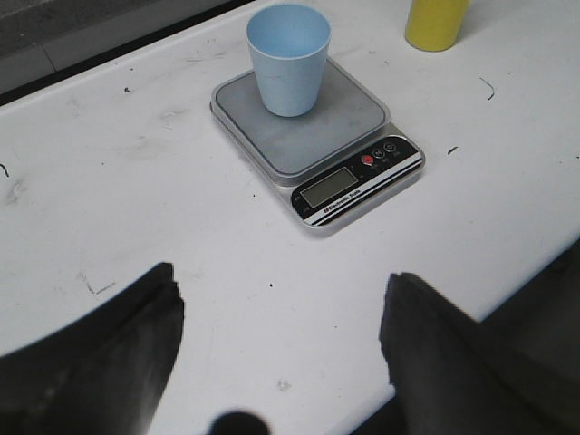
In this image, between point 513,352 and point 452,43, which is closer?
point 513,352

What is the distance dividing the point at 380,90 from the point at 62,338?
493 mm

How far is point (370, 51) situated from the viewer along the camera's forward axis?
0.562m

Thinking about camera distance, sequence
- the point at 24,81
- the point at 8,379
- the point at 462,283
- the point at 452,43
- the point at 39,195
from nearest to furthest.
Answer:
the point at 8,379 → the point at 462,283 → the point at 39,195 → the point at 24,81 → the point at 452,43

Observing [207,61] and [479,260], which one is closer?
[479,260]

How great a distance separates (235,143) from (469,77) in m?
0.291

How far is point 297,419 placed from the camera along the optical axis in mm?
329

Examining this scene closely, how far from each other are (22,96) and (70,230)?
0.211 m

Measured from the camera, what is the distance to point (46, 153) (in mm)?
473

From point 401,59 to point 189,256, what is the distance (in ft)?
1.159

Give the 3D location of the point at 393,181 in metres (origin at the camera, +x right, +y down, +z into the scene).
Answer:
(0.099, -0.015, 0.429)

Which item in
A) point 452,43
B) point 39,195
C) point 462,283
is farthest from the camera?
point 452,43

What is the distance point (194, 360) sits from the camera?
35.4 centimetres

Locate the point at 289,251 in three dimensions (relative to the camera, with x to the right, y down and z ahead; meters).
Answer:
(-0.001, 0.050, 0.406)

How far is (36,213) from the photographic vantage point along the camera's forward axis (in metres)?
0.432

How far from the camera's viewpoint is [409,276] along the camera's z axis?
10.8 cm

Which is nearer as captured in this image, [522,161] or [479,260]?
[479,260]

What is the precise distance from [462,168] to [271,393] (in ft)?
0.945

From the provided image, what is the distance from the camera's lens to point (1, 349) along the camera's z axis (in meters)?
0.360

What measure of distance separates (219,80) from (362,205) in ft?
0.798

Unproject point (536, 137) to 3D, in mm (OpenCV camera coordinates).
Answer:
(263, -64, 481)

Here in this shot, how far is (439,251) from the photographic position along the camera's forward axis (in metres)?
0.405

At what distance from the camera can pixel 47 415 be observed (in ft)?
0.200
